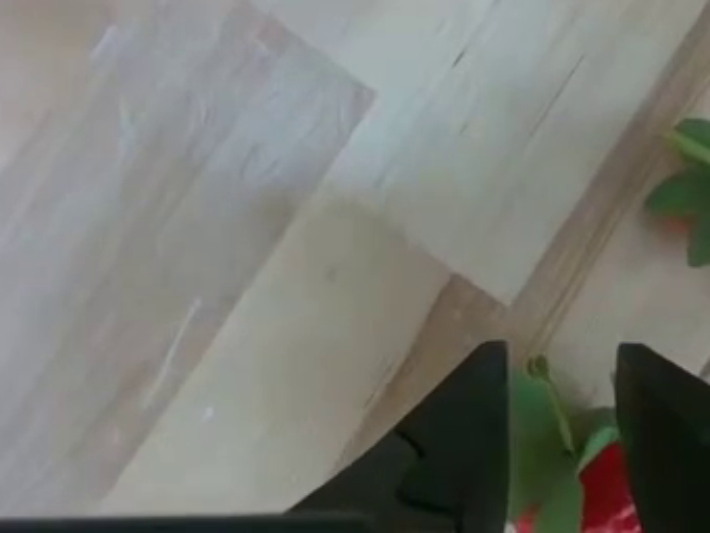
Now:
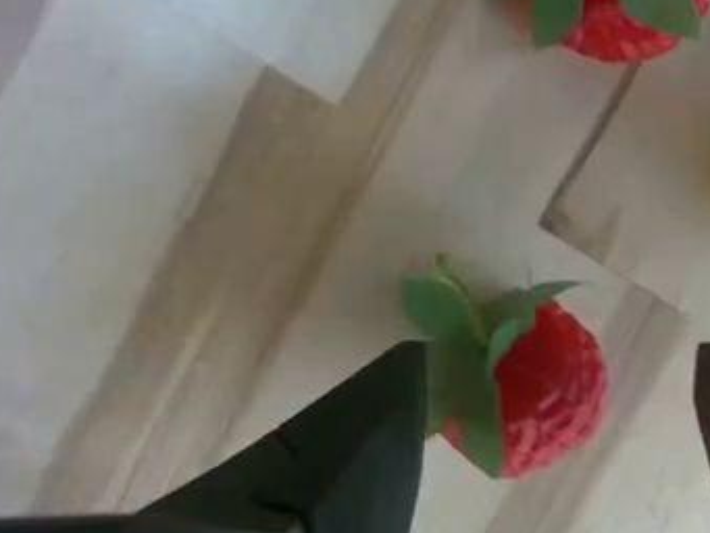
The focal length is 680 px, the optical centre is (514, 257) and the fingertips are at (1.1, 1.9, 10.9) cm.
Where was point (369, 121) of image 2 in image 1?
[536, 319]
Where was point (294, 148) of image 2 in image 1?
[470, 341]
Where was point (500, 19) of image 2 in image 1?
[651, 231]
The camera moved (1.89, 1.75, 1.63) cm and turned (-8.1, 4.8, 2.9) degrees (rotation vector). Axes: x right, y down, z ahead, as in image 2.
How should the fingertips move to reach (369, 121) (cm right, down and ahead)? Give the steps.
Same point in image 1: (536, 319)
Lens distortion: small
With the camera's turn undone = (536, 319) rotated by (8.1, -4.8, -2.9) degrees = (480, 223)
Shift in x = 480 − 369 = 111 px
Pixels from centre = 480 − 514 = -34 px
Depth = (focal length × move right − pixels from centre × move ahead) ÷ shift = (680 × 1.89 − (-34) × 1.63) ÷ 111 = (1285.2 − (-55.42)) ÷ 111 = 1340.62 ÷ 111 = 12.1 cm
Right of the camera = (x − centre x) × depth ÷ focal length = (369 − 514) × 12.1 ÷ 680 = -2.6 cm
Down from the camera = (y − centre y) × depth ÷ focal length = (121 − 257) × 12.1 ÷ 680 = -2.4 cm
From the fingertips = (right, down, depth) − fingertips = (-2.6, -2.4, 12.1) − (1.1, 1.9, 10.9) = (-3.7, -4.3, 1.2) cm
Is that point where the fingertips would close? no
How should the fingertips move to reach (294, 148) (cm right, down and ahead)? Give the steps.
Same point in image 1: (470, 341)
Lens distortion: small
With the camera's turn undone = (470, 341) rotated by (8.1, -4.8, -2.9) degrees = (415, 248)
Shift in x = 415 − 294 = 121 px
Pixels from centre = 415 − 514 = -99 px
Depth = (focal length × move right − pixels from centre × move ahead) ÷ shift = (680 × 1.89 − (-99) × 1.63) ÷ 121 = (1285.2 − (-161.37)) ÷ 121 = 1446.57 ÷ 121 = 12.0 cm
Right of the camera = (x − centre x) × depth ÷ focal length = (294 − 514) × 12.0 ÷ 680 = -3.9 cm
Down from the camera = (y − centre y) × depth ÷ focal length = (148 − 257) × 12.0 ÷ 680 = -1.9 cm
From the fingertips = (right, down, depth) − fingertips = (-3.9, -1.9, 12.0) − (1.1, 1.9, 10.9) = (-5.0, -3.8, 1.1) cm
Is that point where the fingertips would close? no
